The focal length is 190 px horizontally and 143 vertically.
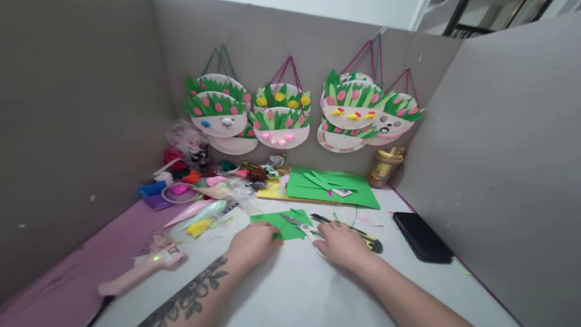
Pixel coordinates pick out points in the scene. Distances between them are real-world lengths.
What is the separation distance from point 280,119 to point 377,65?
0.32 meters

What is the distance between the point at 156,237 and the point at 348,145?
0.57m

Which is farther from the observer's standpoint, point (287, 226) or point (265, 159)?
point (265, 159)

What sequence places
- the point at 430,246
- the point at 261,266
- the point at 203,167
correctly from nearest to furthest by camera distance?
the point at 261,266 → the point at 430,246 → the point at 203,167

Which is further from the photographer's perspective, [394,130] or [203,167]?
[203,167]

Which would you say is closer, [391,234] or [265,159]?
[391,234]

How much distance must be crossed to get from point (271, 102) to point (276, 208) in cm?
40.9

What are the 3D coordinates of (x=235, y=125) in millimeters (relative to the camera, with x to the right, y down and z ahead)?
(-164, -150, 594)

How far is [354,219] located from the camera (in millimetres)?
517

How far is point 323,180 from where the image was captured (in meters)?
0.65

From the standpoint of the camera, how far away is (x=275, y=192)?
0.59 meters

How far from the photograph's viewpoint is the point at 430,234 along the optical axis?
0.48 metres

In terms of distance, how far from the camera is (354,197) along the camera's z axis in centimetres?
59.9

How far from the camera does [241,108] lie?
1.855ft

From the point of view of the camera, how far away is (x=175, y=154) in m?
0.61

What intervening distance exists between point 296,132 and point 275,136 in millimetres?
69

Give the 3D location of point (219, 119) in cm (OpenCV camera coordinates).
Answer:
(-21.0, -17.1, 58.9)

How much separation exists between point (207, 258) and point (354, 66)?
0.69 meters

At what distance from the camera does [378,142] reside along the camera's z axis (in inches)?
25.15

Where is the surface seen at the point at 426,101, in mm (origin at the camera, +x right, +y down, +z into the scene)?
(420, -254, 571)

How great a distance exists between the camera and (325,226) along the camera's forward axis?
1.353ft

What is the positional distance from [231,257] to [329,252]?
176mm

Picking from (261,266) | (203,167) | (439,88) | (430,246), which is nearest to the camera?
(261,266)
